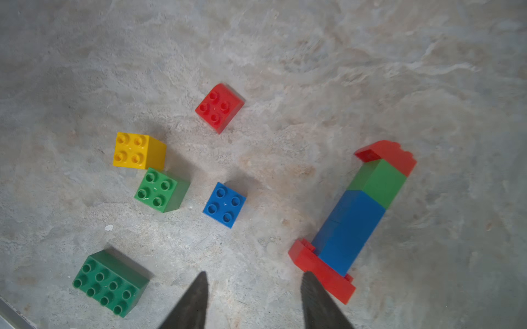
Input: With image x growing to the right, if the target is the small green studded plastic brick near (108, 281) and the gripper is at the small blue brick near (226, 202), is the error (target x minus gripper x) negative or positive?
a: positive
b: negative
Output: b
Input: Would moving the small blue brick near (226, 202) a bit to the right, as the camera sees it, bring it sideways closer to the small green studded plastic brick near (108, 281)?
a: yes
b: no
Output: b
